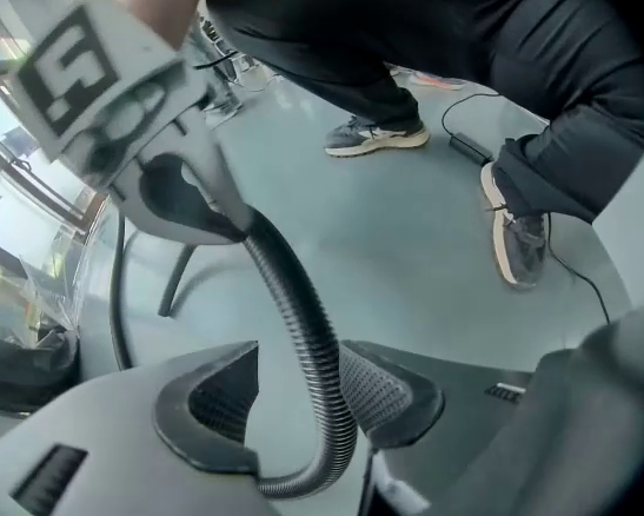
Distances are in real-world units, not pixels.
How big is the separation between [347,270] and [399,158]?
0.32 metres

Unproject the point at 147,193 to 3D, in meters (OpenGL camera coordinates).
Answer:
(-0.131, 0.050, -0.093)

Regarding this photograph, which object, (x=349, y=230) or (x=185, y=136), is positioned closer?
(x=185, y=136)

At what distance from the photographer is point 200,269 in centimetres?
38.9

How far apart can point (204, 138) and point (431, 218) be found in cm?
37.1

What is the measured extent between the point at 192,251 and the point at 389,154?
1.929 ft

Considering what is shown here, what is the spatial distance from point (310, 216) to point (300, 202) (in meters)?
0.05

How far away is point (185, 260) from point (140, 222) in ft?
1.28

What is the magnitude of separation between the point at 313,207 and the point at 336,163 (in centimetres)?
15.6

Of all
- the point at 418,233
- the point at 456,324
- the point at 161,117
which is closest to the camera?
the point at 161,117

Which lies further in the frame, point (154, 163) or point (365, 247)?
point (365, 247)

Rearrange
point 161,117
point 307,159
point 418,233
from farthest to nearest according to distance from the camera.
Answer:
point 307,159 → point 418,233 → point 161,117

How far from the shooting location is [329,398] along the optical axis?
0.12 m

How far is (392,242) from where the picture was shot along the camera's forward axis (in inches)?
12.58

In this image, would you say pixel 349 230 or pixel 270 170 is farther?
pixel 270 170

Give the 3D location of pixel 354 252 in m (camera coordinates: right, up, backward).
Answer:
(0.061, 0.010, -0.328)

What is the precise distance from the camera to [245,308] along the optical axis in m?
0.32

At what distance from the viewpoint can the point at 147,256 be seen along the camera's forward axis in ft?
1.57

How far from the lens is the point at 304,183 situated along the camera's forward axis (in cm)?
43.2

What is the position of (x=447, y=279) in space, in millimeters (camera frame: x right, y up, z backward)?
(212, -36, -271)

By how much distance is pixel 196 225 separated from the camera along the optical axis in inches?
4.84

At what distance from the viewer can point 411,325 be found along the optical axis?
0.844 feet

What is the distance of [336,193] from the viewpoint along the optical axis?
39.5 centimetres
